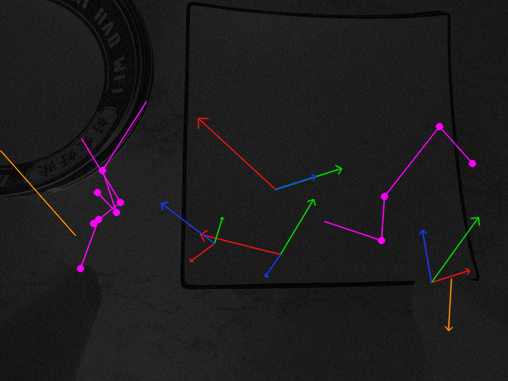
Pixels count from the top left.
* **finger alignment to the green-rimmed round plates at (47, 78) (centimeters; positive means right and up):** [-16.0, 3.1]
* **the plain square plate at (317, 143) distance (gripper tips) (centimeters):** 19.3
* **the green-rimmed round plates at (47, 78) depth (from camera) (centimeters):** 23.2
